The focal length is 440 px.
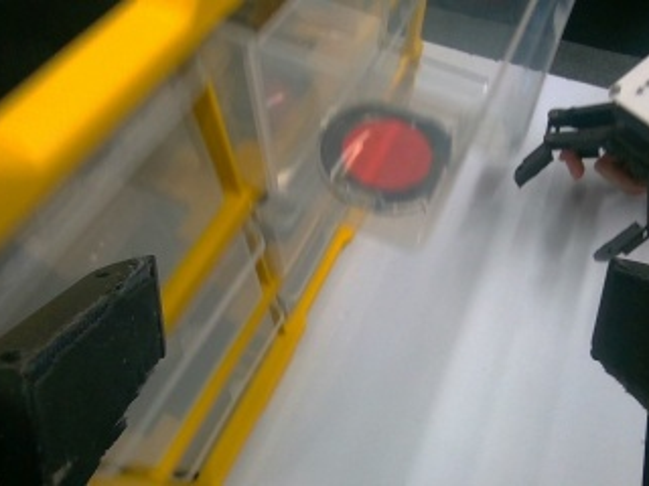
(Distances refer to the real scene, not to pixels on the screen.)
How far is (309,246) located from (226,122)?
0.488 ft

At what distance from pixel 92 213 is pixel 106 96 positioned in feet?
0.101

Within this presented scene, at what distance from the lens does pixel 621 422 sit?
34.2cm

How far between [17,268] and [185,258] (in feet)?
0.254

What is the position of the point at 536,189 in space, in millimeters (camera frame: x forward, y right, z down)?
(454, 223, -57)

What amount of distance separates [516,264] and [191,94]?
0.364 m

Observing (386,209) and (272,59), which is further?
(386,209)

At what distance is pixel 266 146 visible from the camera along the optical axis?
0.168 metres

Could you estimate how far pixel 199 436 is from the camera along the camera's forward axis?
0.828ft

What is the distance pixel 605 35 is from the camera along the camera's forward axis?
4.259 feet

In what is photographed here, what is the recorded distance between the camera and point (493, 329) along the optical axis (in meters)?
0.384

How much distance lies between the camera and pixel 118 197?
0.443ft

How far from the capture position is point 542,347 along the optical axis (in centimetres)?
37.4

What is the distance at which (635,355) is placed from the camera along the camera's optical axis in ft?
0.259

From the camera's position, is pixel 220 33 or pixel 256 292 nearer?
pixel 220 33

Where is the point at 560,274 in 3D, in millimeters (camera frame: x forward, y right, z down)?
(407, 223, 30)

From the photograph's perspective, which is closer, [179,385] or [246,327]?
[179,385]
